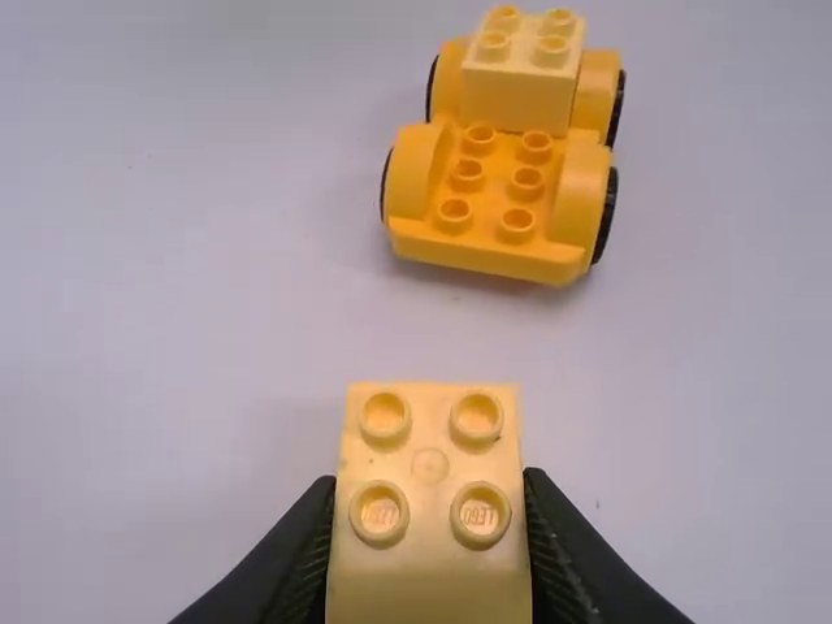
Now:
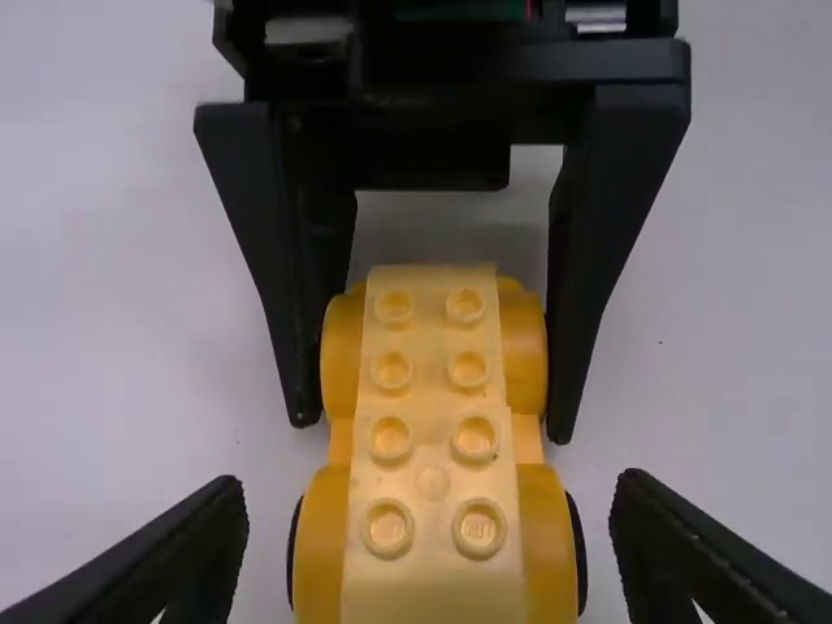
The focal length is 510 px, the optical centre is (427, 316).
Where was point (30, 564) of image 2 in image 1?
[184, 198]
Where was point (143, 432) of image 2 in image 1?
[276, 141]
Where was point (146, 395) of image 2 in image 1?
[281, 122]
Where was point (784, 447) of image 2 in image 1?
[811, 218]
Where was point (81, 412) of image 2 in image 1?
[232, 126]
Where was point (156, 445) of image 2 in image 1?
[284, 149]
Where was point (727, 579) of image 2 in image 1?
on the gripper
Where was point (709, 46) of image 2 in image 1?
out of view
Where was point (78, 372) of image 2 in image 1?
[234, 104]
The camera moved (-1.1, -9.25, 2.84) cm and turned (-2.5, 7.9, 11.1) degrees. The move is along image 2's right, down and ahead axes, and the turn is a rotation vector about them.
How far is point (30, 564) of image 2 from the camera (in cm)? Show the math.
Same point in image 1: (184, 198)
Lens distortion: small
With the camera's turn undone = (184, 198) rotated by (2.5, -7.9, -11.1) degrees = (65, 224)
Parallax in y = 224 - 564 = -340 px
Pixels from centre = 224 - 316 = -92 px
Depth = (focal length × move down - pixels from centre × move ahead) / parallax = (510 × (-9.25) - (-92) × 2.84) / (-340) = (-4717.5 - (-261.28)) / (-340) = -4456.22 / (-340) = 13.1 cm
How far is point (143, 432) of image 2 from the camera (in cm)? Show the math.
Same point in image 1: (276, 141)
Lens distortion: small
With the camera's turn undone = (276, 141) rotated by (2.5, -7.9, -11.1) degrees = (157, 147)
Parallax in y = 147 - 432 = -285 px
Pixels from centre = 147 - 316 = -169 px
Depth = (focal length × move down - pixels from centre × move ahead) / parallax = (510 × (-9.25) - (-169) × 2.84) / (-285) = (-4717.5 - (-479.96)) / (-285) = -4237.54 / (-285) = 14.9 cm
